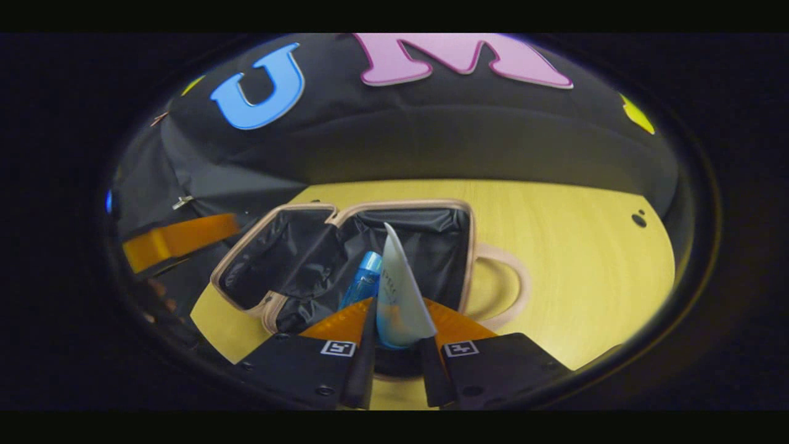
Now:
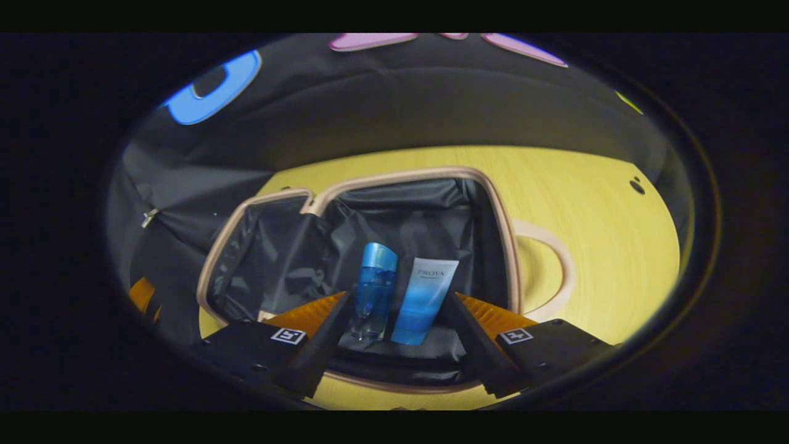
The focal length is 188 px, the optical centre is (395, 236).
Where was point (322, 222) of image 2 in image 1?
[339, 232]
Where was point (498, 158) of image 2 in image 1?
[501, 192]
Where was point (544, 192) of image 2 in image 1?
[537, 223]
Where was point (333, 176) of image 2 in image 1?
[356, 196]
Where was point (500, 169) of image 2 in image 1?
[500, 202]
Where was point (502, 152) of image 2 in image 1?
[505, 187]
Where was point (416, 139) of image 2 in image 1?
[431, 172]
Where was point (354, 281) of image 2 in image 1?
[351, 278]
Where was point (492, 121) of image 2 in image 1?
[497, 157]
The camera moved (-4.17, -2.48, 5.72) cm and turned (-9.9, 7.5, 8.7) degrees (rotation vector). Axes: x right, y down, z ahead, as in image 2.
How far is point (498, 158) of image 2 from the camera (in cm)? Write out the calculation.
Same point in image 1: (501, 192)
Lens distortion: too large to triangulate
Estimated depth ~ 28.6 cm
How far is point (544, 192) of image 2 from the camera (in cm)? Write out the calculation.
Same point in image 1: (537, 223)
Lens distortion: too large to triangulate
Estimated depth ~ 22.6 cm
